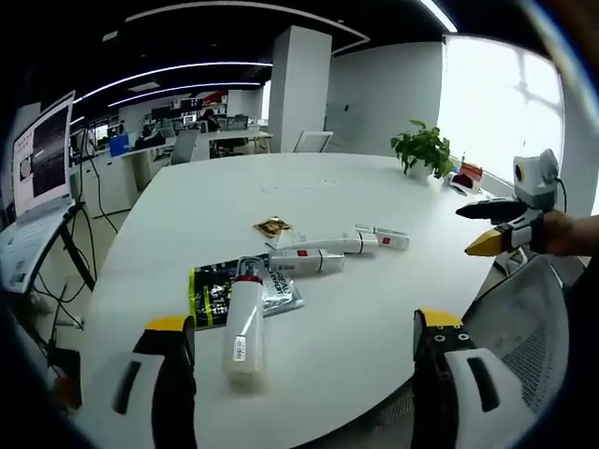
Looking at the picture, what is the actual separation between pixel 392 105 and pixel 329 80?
5.458 ft

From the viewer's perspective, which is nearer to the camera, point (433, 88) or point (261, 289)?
point (261, 289)

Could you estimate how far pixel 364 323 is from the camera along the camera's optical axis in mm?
236

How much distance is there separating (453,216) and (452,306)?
1.575 feet

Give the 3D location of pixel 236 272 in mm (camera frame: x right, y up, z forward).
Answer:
(-108, -78, 296)

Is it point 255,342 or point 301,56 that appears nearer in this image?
point 255,342

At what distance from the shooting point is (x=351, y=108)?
3.03 metres

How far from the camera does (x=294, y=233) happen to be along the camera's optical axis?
407mm

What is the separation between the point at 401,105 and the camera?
221.9 centimetres

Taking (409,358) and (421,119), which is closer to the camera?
(409,358)

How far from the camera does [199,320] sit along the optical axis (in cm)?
21.1

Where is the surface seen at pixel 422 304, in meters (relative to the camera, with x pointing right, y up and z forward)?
(0.192, -0.131, 0.259)

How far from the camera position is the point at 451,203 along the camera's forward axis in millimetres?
715

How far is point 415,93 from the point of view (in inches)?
77.61

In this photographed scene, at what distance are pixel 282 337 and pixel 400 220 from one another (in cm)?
44.6

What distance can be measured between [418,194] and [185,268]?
864 millimetres

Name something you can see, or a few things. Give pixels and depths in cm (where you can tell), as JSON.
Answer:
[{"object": "long white tube", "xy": [328, 245], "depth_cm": 35.8}, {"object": "short white tube", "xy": [307, 262], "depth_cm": 30.0}, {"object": "red band", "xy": [248, 278]}, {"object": "potted plant", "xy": [423, 148], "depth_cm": 84.9}, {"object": "small gold packet", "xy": [272, 225], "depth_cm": 43.1}, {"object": "small white box", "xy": [384, 237], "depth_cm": 38.5}]

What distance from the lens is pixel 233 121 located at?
348.2 centimetres
